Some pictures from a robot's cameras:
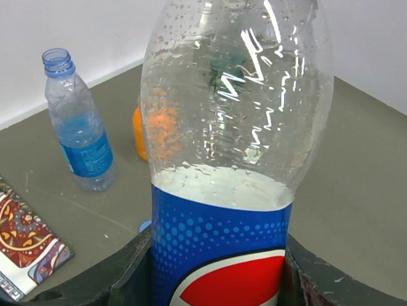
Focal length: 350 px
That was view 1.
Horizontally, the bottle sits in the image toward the left.
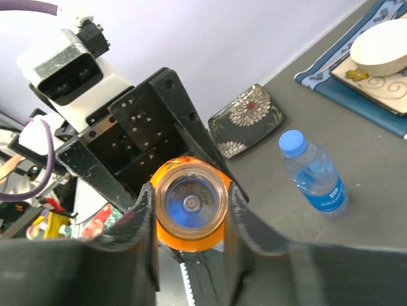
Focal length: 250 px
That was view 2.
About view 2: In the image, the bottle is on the right.
